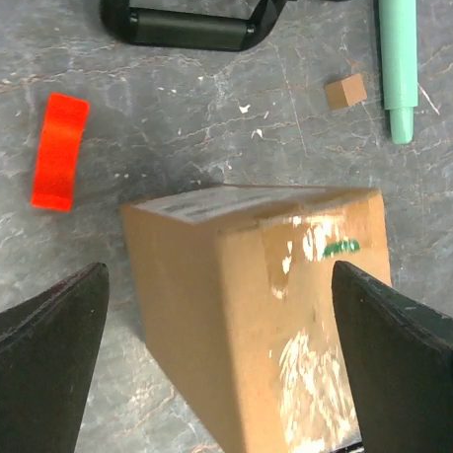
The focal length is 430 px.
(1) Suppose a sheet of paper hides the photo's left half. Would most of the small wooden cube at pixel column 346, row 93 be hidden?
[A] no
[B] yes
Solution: A
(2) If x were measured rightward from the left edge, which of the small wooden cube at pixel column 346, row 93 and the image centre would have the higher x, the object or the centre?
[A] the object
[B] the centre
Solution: A
